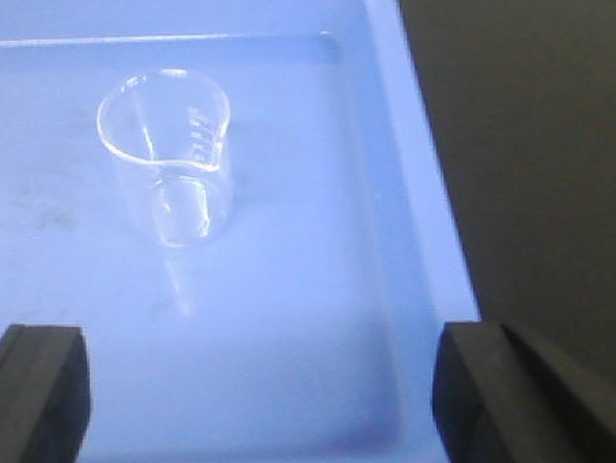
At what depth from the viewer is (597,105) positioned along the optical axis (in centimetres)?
34.1

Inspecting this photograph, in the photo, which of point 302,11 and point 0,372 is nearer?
point 0,372

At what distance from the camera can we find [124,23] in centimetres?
32.7

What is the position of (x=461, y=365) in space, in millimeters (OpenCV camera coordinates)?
(22, 19, 102)

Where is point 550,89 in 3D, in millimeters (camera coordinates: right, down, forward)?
(122, -72, 347)

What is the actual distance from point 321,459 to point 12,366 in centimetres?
16.5

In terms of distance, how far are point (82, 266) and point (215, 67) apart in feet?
0.39

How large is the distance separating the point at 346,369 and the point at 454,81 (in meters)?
0.16

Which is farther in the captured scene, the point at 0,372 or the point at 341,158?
the point at 341,158

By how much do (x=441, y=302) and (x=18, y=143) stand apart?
197 mm

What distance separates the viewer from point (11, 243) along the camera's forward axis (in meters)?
0.27

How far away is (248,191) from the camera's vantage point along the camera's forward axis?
309 millimetres

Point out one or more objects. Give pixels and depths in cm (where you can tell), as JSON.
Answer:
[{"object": "blue tub", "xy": [416, 174], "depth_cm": 27.8}, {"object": "beaker", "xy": [170, 168]}]

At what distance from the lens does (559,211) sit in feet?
1.01

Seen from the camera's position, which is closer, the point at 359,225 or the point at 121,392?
the point at 121,392

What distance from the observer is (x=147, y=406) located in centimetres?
25.3

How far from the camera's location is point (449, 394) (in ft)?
0.35

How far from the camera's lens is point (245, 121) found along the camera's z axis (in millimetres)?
315
